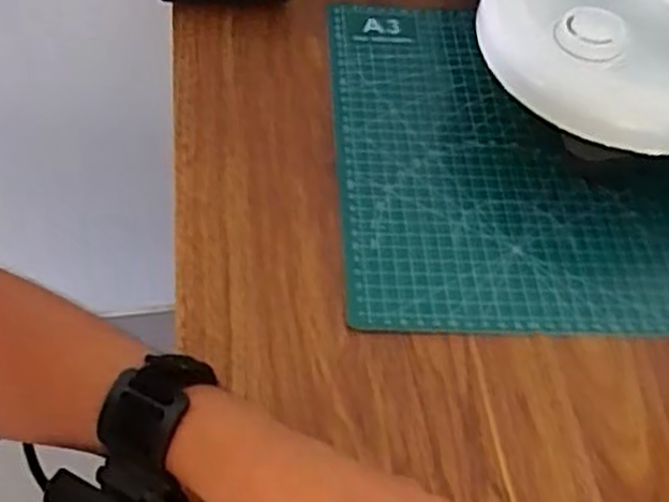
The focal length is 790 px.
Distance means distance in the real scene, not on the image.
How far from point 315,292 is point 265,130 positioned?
0.141 metres

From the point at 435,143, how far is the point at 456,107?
0.042 meters

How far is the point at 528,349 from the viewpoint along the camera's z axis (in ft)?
1.604

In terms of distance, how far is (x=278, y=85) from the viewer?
23.80 inches

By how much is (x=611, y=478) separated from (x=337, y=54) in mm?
363

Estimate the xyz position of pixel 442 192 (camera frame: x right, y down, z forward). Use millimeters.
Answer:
(74, -41, 550)

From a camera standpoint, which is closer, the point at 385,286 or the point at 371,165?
the point at 385,286

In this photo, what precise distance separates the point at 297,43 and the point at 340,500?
0.410 meters

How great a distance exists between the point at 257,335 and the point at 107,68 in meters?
0.366

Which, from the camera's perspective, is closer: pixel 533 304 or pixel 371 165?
pixel 533 304

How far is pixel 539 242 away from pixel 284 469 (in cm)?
27.9

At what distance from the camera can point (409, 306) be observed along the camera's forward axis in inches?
19.55

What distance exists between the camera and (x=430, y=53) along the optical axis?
0.632 meters

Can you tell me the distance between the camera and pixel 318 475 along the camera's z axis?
32.9cm

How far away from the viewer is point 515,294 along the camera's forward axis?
0.509 meters

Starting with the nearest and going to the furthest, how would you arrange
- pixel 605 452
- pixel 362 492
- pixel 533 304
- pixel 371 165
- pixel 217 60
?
pixel 362 492 → pixel 605 452 → pixel 533 304 → pixel 371 165 → pixel 217 60

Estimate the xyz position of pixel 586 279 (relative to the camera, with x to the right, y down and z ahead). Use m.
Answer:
(0.163, 0.017, 0.525)

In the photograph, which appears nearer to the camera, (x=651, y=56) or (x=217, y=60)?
(x=651, y=56)

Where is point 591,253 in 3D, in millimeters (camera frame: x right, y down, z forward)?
(171, 1, 538)

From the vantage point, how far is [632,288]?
20.77 inches

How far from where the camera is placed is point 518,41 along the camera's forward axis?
52.2 centimetres

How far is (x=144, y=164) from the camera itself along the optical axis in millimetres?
804

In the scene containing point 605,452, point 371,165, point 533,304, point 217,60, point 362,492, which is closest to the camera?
point 362,492
